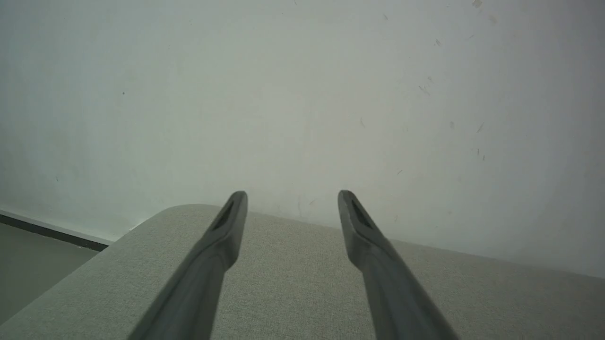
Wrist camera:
- The spot at pixel (255, 120) is how far from the camera in inches?
- Approx. 23.6 inches.
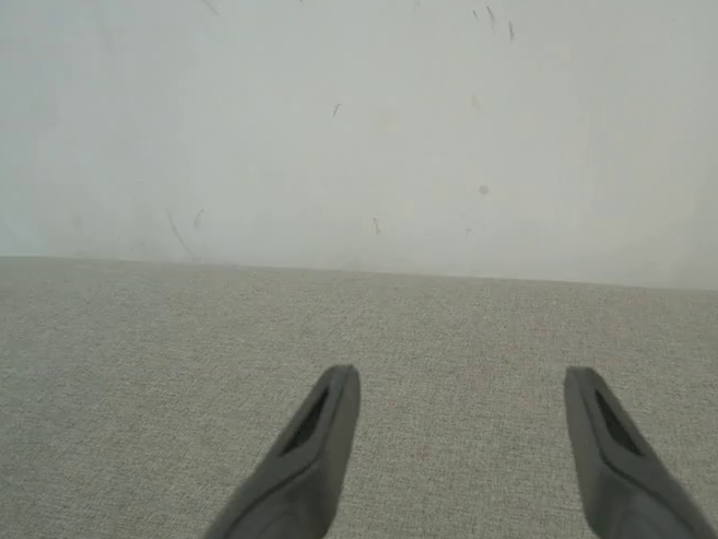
- The spot at pixel (274, 27) is how far from the camera in inches?
- Approx. 22.4 inches.
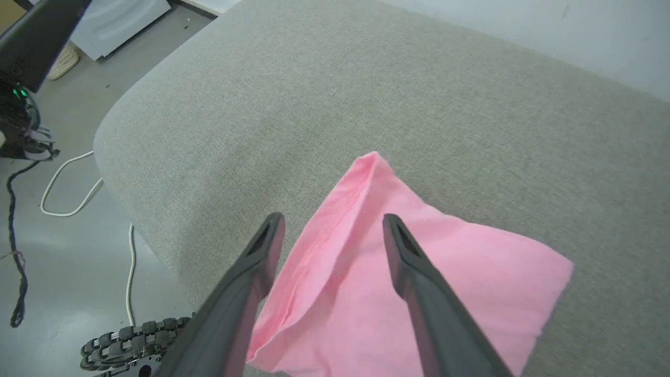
- The spot at pixel (486, 45) is how far from the camera in inches?
- Approx. 13.0 inches.
